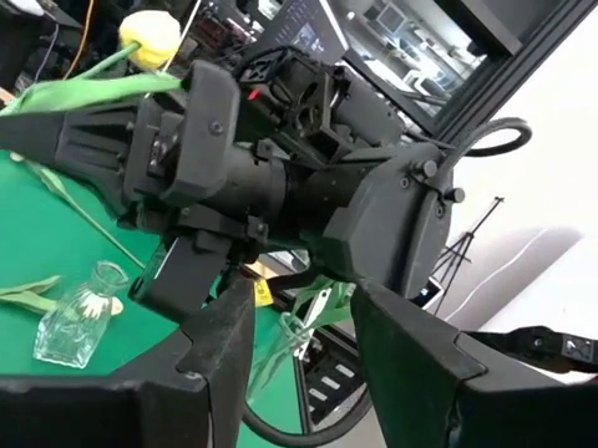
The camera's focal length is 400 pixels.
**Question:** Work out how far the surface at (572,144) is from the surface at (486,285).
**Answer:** 1.24 metres

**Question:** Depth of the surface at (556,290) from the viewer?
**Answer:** I'd estimate 3.14 metres.

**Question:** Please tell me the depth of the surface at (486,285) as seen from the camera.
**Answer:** About 3.48 metres from the camera.

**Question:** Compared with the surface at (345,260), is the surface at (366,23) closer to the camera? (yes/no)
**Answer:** No

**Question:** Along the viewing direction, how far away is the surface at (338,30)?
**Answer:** I'd estimate 1.40 metres.

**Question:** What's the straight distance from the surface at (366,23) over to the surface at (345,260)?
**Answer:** Best guess: 3.82 metres.

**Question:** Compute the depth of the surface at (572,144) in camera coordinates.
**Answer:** It's 3.19 metres away.

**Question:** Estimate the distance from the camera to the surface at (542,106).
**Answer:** Somewhere near 3.21 metres.

